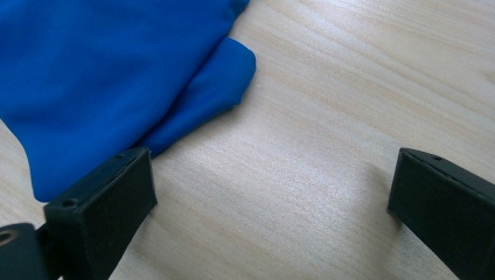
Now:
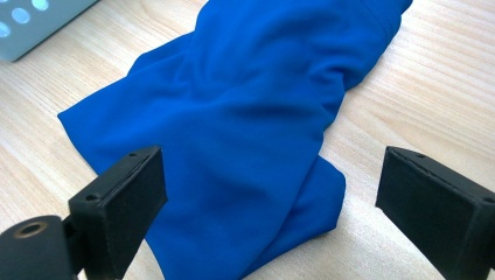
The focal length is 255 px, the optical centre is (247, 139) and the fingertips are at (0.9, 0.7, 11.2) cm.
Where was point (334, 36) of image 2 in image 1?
out of view
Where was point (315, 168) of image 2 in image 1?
[220, 47]
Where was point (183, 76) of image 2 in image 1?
out of view
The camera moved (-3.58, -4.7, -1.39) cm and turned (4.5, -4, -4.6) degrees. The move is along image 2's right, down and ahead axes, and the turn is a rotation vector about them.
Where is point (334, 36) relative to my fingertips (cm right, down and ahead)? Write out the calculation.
Same point in image 1: out of view, so can't triangulate
Depth ≈ 15.0 cm
Right of the camera = (x − centre x) × depth ÷ focal length = (334 − 247) × 15.0 ÷ 255 = 5.1 cm
Down from the camera = (y − centre y) × depth ÷ focal length = (36 − 139) × 15.0 ÷ 255 = -6.1 cm
From the fingertips = (right, down, depth) − fingertips = (5.1, -6.1, 15.0) − (0.9, 0.7, 11.2) = (4.2, -6.8, 3.8) cm
Between the fingers? no
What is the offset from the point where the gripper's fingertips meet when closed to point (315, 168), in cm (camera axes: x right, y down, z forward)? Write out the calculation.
Same point in image 1: (220, 47)
Lens distortion: small
Without the rotation = (220, 47) rotated by (-4.5, 4, 4.6) degrees = (245, 68)
Disparity in y = 68 − 168 = -100 px
Pixels from centre = 68 − 139 = -71 px
Depth = (focal length × move down − pixels from centre × move ahead) ÷ disparity = (255 × (-4.7) − (-71) × (-1.39)) ÷ (-100) = (-1198.5 − 98.69) ÷ (-100) = -1297.19 ÷ (-100) = 13.0 cm
Right of the camera = (x − centre x) × depth ÷ focal length = (315 − 247) × 13.0 ÷ 255 = 3.5 cm
Down from the camera = (y − centre y) × depth ÷ focal length = (168 − 139) × 13.0 ÷ 255 = 1.5 cm
From the fingertips = (right, down, depth) − fingertips = (3.5, 1.5, 13.0) − (0.9, 0.7, 11.2) = (2.6, 0.8, 1.8) cm
Between the fingers? maybe
